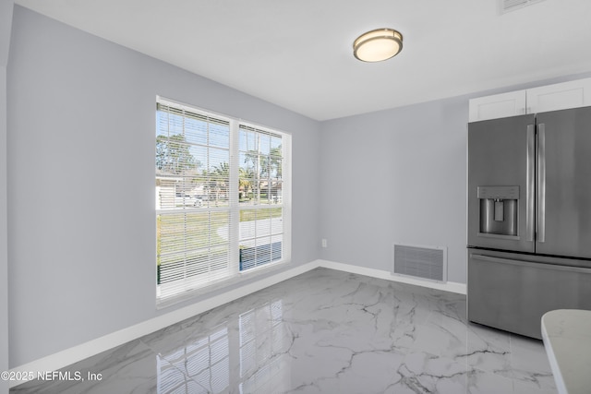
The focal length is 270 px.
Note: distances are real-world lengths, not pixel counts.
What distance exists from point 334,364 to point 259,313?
1083 millimetres

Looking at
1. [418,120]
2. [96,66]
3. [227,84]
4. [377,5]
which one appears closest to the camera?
[377,5]

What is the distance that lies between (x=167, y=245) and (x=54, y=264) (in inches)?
32.8

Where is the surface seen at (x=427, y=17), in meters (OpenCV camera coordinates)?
(0.92, -1.26, 1.87)

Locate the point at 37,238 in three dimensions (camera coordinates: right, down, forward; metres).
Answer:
(-1.77, 0.28, 1.83)

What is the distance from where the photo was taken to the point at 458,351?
2.15 meters

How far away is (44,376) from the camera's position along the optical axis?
6.01 ft

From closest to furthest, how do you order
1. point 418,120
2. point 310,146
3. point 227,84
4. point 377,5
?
point 377,5, point 227,84, point 418,120, point 310,146

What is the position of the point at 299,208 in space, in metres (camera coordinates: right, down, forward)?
(0.07, 0.19, 4.22)

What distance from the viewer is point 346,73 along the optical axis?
2.74 metres

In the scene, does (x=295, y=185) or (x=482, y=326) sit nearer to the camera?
(x=482, y=326)

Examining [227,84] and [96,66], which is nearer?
[96,66]

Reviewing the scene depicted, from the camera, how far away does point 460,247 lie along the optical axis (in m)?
3.35

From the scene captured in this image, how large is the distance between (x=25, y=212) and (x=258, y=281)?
7.71ft

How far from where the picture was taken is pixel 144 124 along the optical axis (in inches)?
93.7

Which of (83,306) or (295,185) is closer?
(83,306)

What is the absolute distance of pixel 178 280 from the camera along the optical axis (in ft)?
8.80

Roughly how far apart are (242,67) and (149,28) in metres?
0.85

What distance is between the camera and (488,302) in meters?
2.44

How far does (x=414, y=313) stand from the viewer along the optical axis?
282 cm

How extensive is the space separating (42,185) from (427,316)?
3.50 meters

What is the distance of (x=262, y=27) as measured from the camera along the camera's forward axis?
6.57 feet

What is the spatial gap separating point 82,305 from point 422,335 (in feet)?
9.17
